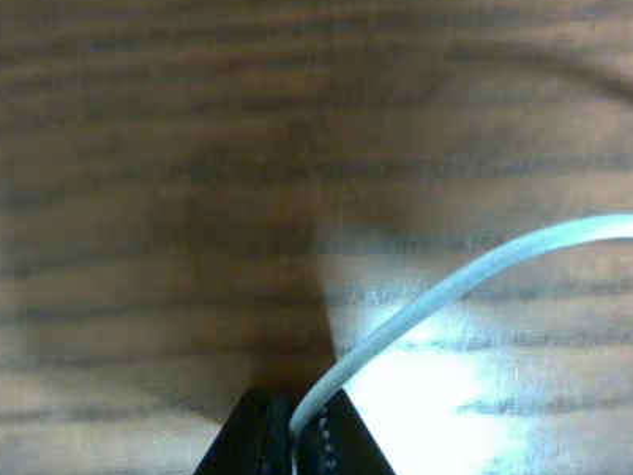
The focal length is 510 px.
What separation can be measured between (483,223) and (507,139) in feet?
0.046

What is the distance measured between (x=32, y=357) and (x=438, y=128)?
0.264 feet

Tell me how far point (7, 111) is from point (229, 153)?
3.5 cm

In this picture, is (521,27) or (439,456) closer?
(521,27)

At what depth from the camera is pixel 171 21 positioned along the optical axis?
0.244 ft

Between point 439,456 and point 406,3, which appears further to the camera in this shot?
point 439,456

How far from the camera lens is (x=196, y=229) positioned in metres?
0.084

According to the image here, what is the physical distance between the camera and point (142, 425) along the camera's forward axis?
9.5 cm

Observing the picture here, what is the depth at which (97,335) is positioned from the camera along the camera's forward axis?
89mm

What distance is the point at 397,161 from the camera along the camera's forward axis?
8.3cm

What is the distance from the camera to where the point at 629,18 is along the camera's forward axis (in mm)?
78

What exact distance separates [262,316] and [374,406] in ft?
0.091

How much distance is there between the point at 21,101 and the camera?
7.6 cm

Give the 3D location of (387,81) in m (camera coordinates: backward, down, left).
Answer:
(-0.079, -0.024, -0.011)

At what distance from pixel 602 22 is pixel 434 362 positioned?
0.061 m

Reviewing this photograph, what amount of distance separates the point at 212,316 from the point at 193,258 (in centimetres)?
1.1

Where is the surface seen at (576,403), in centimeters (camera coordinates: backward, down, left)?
(-9.9, 3.2, -4.9)

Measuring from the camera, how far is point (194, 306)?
8.8cm

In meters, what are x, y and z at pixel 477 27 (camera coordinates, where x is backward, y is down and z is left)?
(-0.077, -0.031, -0.024)

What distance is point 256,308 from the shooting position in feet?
0.293
